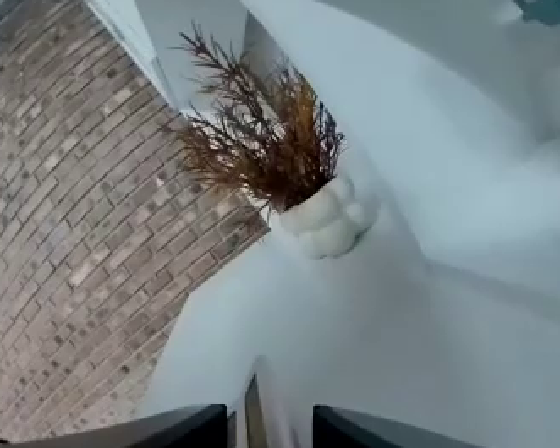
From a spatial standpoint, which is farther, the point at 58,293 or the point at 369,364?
the point at 58,293

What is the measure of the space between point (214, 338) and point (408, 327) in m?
0.278

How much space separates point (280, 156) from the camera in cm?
27.3

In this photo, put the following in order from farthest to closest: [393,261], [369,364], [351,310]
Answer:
[393,261] > [351,310] > [369,364]

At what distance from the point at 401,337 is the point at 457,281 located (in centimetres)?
5.2

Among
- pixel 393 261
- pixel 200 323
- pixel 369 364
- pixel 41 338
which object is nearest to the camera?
pixel 369 364

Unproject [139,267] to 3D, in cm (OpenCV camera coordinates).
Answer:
(-53.7, 15.0, 89.5)

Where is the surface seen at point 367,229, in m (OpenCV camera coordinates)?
(0.110, 0.004, 0.317)

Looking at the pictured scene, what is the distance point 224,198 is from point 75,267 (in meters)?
0.655

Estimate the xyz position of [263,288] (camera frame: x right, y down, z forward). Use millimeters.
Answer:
(-26, 99, 387)

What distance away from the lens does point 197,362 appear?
291mm

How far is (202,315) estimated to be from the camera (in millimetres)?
489

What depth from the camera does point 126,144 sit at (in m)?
0.883

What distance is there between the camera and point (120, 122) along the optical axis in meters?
0.878

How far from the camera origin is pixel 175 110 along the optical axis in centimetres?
91.8

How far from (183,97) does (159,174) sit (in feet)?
0.971

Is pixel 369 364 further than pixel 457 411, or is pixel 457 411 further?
pixel 369 364

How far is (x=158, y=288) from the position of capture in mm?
909

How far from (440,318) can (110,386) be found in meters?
1.295

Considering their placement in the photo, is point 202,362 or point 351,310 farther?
point 202,362

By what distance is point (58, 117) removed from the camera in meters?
0.823

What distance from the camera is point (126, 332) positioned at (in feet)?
2.884

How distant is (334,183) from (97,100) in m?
1.039
